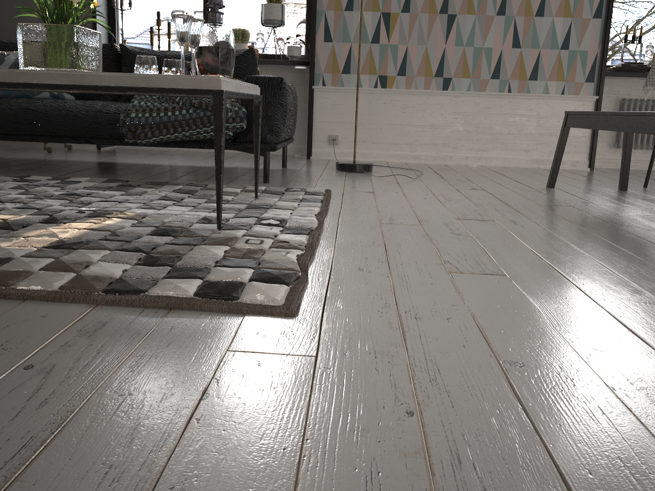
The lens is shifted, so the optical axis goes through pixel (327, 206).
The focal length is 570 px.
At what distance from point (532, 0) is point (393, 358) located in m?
4.22

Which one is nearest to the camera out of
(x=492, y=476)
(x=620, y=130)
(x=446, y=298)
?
(x=492, y=476)

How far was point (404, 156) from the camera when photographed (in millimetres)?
4688

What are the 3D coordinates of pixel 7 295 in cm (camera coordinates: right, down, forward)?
(-68, 19, 120)

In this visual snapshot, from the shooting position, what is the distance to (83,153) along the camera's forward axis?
14.6ft

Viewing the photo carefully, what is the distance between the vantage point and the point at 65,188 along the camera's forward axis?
102 inches

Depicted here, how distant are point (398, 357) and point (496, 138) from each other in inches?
156

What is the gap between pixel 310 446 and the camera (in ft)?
2.34

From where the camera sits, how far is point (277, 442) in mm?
725

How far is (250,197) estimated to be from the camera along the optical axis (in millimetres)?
2529

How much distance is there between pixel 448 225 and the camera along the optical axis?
216 centimetres

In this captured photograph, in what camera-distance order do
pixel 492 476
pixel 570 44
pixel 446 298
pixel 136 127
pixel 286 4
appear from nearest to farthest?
pixel 492 476 < pixel 446 298 < pixel 136 127 < pixel 570 44 < pixel 286 4

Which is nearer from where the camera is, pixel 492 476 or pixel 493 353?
pixel 492 476

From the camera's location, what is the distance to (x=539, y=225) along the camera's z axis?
88.1 inches

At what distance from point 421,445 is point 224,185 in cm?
229

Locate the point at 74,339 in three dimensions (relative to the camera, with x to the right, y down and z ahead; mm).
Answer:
(-452, 237, 1012)

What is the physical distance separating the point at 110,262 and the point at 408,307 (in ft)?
2.45

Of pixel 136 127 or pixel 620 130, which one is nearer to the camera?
pixel 620 130

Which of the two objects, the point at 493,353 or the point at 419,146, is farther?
the point at 419,146

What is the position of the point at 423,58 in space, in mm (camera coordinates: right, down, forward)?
(771, -1197, 4564)

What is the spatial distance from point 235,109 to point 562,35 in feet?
9.45

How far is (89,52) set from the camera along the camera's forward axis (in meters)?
2.13

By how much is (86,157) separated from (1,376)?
3.57 m
